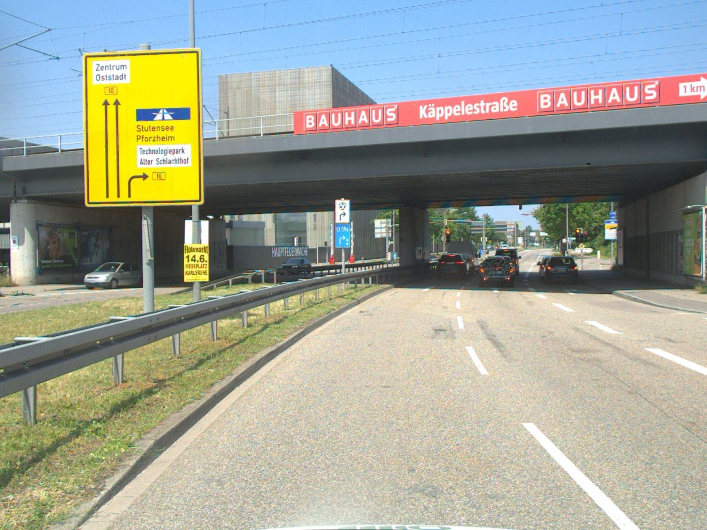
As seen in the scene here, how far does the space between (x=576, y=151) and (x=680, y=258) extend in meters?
7.19

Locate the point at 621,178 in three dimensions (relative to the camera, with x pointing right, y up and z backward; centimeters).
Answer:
(1320, 406, -3504)

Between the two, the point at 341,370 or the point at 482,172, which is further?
the point at 482,172

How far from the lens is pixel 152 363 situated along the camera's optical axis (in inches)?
366

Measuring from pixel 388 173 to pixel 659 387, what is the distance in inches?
974

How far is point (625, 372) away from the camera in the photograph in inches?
414

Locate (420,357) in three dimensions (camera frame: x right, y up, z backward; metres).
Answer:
(1.09, -1.42, -11.56)

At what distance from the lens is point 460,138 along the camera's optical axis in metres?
29.9

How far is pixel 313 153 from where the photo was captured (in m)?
34.7

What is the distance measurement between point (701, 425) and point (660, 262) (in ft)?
108

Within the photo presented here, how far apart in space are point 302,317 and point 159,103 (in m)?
5.35

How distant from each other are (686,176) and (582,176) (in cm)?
451

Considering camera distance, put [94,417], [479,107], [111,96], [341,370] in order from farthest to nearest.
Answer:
[479,107]
[111,96]
[341,370]
[94,417]

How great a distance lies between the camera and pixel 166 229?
56.4m

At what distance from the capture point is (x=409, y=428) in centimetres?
671

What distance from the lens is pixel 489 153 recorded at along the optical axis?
31.6 m

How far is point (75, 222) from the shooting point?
45.1m

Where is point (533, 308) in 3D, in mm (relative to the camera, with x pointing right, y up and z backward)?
(5626, -1302, -22297)

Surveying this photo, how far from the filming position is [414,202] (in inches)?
2075

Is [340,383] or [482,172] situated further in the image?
[482,172]

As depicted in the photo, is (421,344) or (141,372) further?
(421,344)

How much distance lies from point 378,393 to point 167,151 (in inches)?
324

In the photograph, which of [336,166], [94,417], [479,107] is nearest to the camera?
[94,417]
